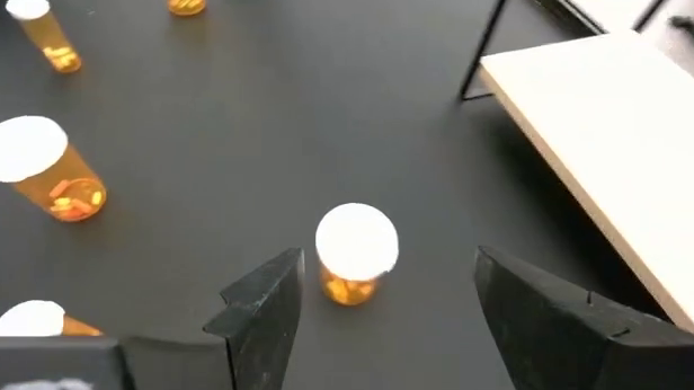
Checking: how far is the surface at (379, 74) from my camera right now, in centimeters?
Depth: 38.3 cm.

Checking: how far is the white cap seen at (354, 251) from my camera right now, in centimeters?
Depth: 20.1 cm.

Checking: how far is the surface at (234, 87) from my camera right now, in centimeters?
Depth: 35.8 cm.

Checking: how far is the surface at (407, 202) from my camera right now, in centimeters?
Depth: 29.9 cm.

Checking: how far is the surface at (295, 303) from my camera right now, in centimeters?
Depth: 9.4 cm.

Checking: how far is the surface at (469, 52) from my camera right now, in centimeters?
Depth: 41.5 cm.

